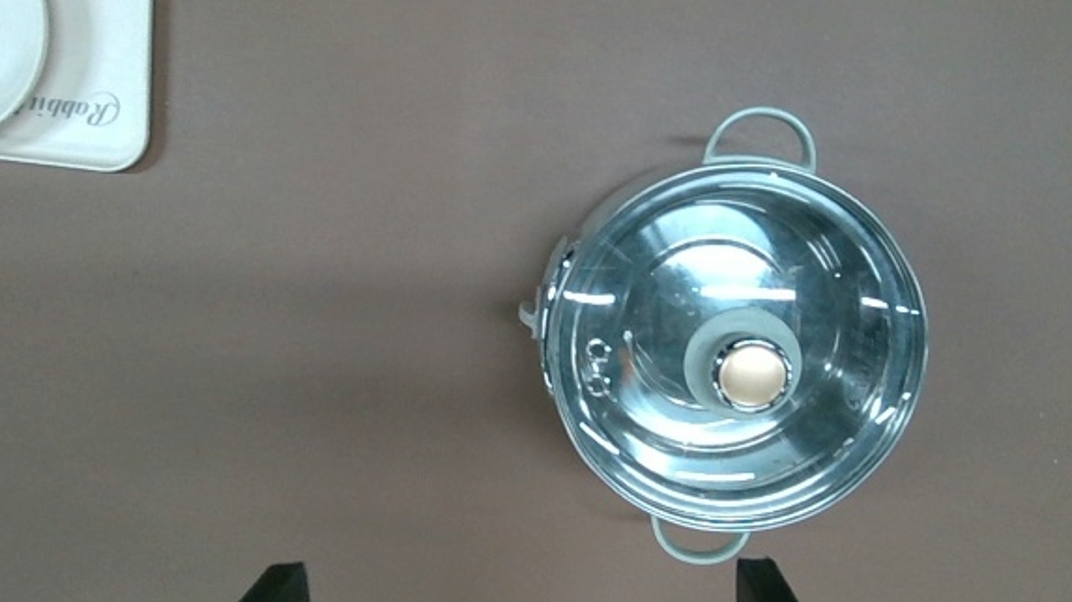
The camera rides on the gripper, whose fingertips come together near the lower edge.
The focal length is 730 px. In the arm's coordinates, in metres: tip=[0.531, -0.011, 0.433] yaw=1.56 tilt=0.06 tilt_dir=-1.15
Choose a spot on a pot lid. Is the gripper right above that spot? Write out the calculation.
Pot lid: pixel (736, 326)
Going straight down, the gripper lands at: (575, 335)
Offset right in the picture: about 0.096 m
Offset up in the picture: about 0.012 m
Picture right, in the arm's axes = (cos(yaw), sin(yaw)) = (cos(1.56), sin(1.56)) = (0.011, 1.000)
Picture up, in the arm's axes = (-sin(yaw), cos(yaw)) = (-1.000, 0.011)
Move = offset right * picture right + offset up * picture up = 0.096 * (0.011, 1.000) + 0.012 * (-1.000, 0.011) = (-0.011, 0.096) m
Goal = tip + move = (0.531, -0.011) + (-0.011, 0.096) = (0.520, 0.085) m
Length of the move = sqrt((-0.011)^2 + 0.096^2) = 0.097 m
Lined up (within 0.02 m)? 0.097 >= 0.02, so no
